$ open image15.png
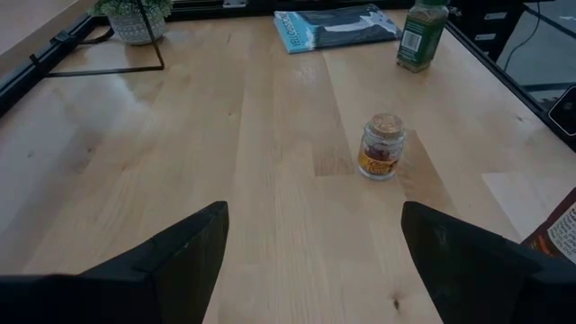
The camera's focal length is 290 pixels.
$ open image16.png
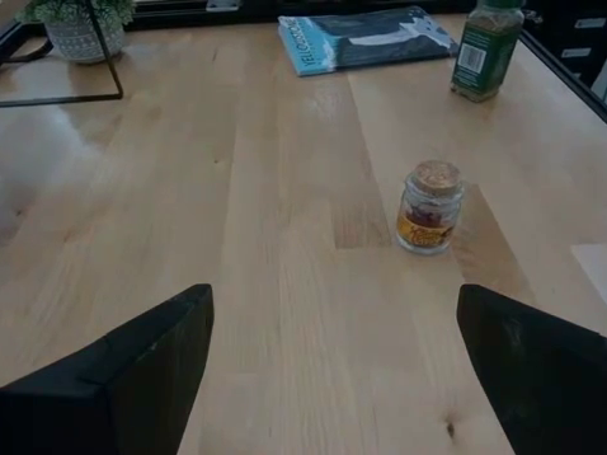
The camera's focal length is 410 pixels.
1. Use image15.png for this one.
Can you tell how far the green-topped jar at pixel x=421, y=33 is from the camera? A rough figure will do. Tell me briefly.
Around 0.41 meters.
